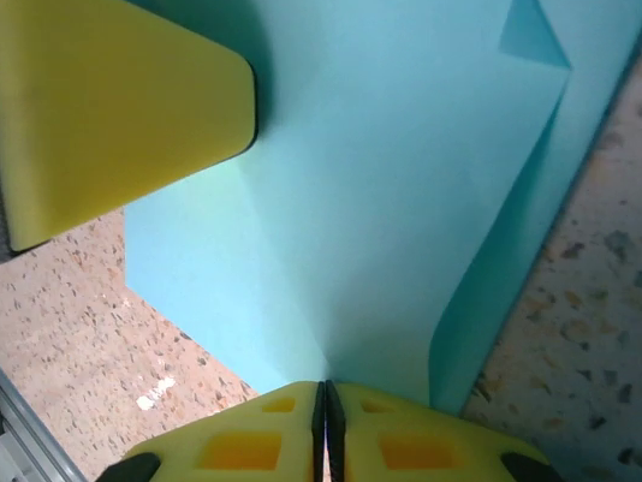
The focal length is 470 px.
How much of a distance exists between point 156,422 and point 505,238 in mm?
130

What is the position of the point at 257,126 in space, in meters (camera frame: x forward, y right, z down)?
(0.084, -0.011, -0.020)

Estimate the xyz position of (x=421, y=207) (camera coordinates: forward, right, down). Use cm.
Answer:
(6.9, 1.5, -0.5)

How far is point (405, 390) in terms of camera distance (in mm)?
81

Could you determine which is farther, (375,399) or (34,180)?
(375,399)

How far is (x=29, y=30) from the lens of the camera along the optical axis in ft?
0.167

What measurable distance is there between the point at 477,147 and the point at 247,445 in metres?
0.054

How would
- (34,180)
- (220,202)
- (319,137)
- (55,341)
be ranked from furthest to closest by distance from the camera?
(55,341)
(220,202)
(319,137)
(34,180)

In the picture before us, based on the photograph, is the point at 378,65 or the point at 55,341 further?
the point at 55,341

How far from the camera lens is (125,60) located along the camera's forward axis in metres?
0.060

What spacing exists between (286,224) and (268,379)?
39 mm

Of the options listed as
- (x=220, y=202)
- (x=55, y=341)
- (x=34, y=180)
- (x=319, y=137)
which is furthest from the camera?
(x=55, y=341)

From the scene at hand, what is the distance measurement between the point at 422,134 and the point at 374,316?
1.27 inches

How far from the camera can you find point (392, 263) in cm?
7.5

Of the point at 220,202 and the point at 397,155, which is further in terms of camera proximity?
the point at 220,202

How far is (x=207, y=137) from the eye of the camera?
7.1cm

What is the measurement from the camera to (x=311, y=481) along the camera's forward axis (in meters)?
0.059

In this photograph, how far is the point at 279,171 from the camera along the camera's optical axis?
0.084 m

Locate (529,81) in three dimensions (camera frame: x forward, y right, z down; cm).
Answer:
(5.4, 2.4, -1.9)

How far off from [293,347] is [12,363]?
21.3 cm

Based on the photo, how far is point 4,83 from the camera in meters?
0.051

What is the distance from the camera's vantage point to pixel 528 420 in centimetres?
6.9
